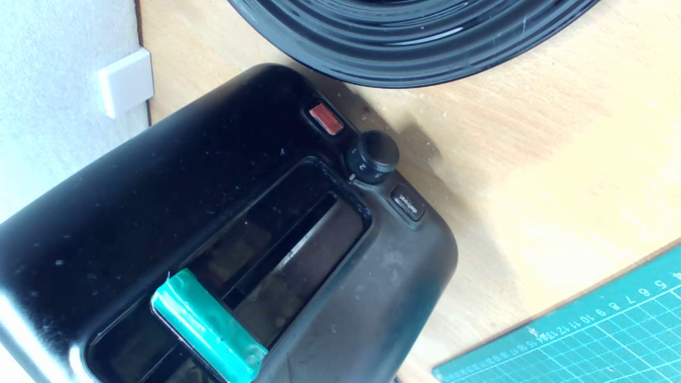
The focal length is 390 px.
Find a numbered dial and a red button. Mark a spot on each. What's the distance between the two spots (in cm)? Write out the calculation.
Numbered dial: at (372, 156), depth ≈ 27.2 cm
Red button: at (325, 118), depth ≈ 29.0 cm
Gap across the image ≈ 4.4 cm
Depth gap = 29.0 - 27.2 = 1.8 cm
Total distance = √(gap across the image² + depth gap²) = √(4.4² + 1.8²) = 4.8 cm
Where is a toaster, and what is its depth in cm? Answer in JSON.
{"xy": [160, 213], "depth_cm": 20.7}
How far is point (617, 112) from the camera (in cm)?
22.3
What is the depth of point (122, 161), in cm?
21.3
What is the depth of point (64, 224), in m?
0.187
